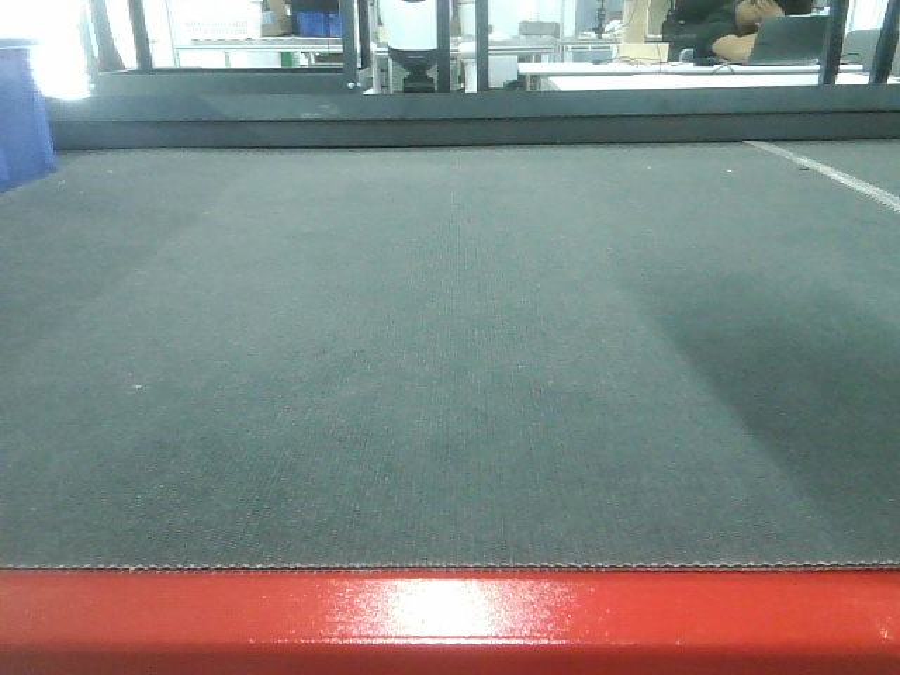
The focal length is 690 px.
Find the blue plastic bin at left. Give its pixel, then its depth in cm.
(28, 151), 87.4 cm
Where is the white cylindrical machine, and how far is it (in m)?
(411, 28), 2.904 m
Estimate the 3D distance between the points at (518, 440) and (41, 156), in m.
0.861
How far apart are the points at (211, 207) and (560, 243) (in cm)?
41.3
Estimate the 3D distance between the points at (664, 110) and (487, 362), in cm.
78.0
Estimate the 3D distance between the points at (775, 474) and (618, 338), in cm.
15.3
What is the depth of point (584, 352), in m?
0.426
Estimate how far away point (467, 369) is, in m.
0.412
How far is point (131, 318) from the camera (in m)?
0.502
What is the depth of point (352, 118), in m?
1.056
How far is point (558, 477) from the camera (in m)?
0.308
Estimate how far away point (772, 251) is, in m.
0.614
